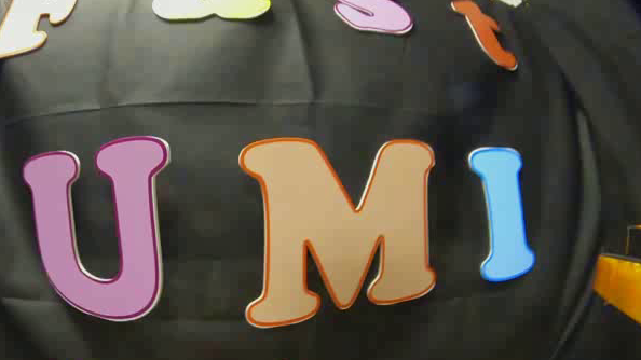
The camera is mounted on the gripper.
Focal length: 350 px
The spot at pixel [12, 163] is how far from the camera?
=> 42.4 centimetres
If I drew a straight line from the spot at pixel [420, 122] to the spot at pixel [187, 96], how long would it be?
=> 40.3 centimetres
Is the spot at pixel [208, 342] less than 70 centimetres out from the lens? (yes/no)
=> Yes
How much farther from the camera is the spot at pixel [420, 122] than the spot at pixel [187, 96]?
=> 9.1 centimetres
How far does the camera sit from the spot at pixel [266, 219]?
=> 47.1 centimetres
